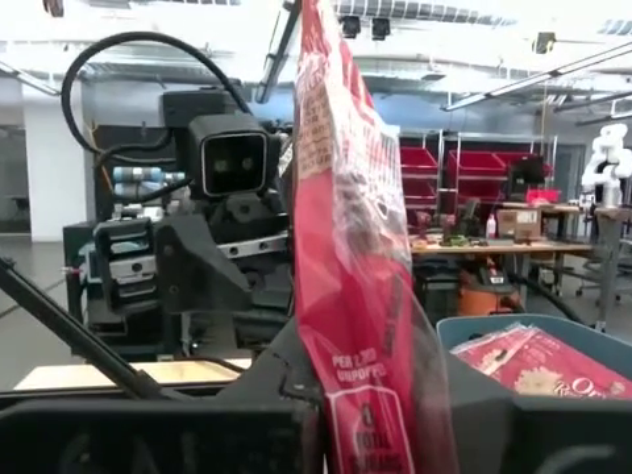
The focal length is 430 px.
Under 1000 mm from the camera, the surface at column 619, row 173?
No

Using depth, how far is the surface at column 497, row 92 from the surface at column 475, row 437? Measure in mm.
5178

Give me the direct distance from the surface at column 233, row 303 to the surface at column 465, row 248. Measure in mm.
2938

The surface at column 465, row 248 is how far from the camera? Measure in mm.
2952

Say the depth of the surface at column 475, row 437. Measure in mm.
44

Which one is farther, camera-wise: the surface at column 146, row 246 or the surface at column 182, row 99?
surface at column 182, row 99

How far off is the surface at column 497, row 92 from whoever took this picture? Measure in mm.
4610

